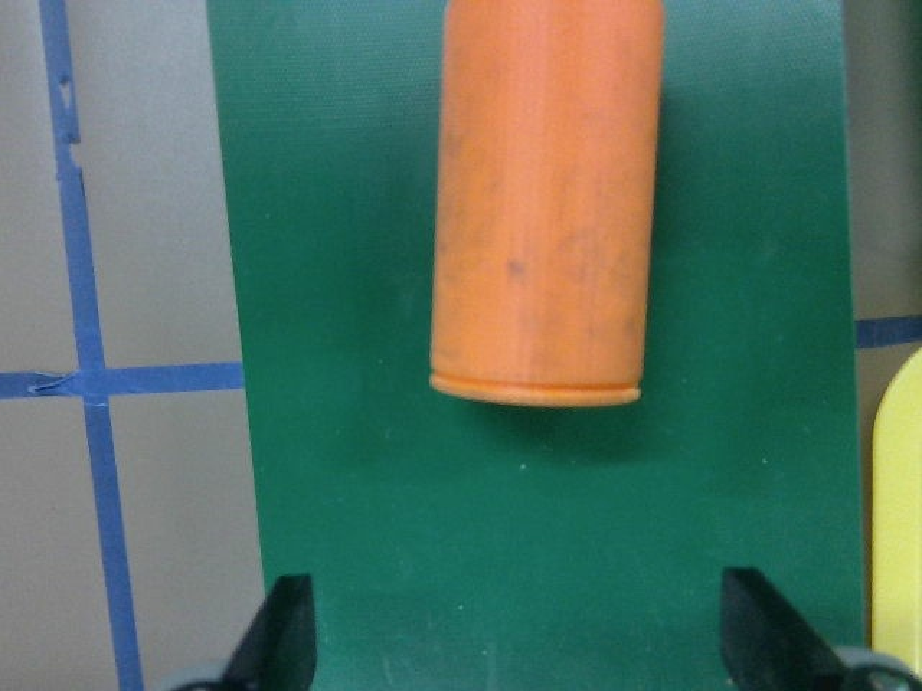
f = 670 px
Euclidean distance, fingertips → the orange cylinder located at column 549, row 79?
4.5 inches.

